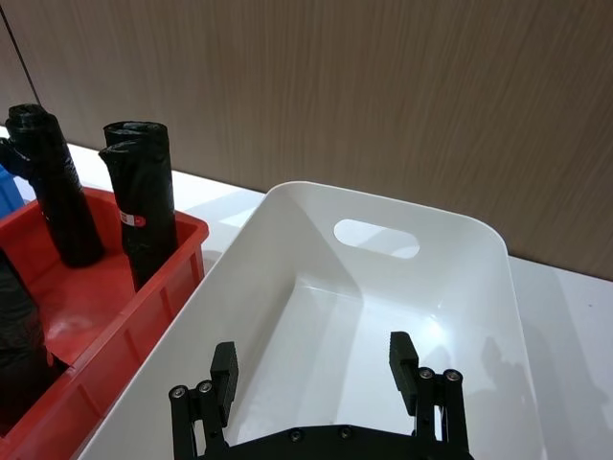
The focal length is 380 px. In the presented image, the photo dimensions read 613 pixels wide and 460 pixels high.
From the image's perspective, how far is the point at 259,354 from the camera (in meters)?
0.334

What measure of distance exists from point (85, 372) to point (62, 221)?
7.12 inches

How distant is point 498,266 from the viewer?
0.283 m

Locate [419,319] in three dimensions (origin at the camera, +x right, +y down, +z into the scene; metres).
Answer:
(0.110, 0.085, 0.361)

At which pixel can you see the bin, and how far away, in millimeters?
(402, 206), 319 millimeters

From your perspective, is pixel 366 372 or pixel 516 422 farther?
pixel 366 372

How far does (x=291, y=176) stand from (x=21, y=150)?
289mm

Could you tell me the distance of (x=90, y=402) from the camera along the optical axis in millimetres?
257

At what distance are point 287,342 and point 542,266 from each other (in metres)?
0.323

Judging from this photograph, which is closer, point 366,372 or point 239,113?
point 366,372

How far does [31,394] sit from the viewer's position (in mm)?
225

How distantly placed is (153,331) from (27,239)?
6.46 inches

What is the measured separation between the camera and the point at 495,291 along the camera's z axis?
10.94 inches

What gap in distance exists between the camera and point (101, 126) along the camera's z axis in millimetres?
562

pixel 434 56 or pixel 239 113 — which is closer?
pixel 434 56

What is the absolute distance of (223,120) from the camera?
0.483 m

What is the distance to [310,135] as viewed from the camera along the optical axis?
454 millimetres

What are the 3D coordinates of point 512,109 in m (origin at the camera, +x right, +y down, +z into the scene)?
(0.201, -0.117, 0.362)
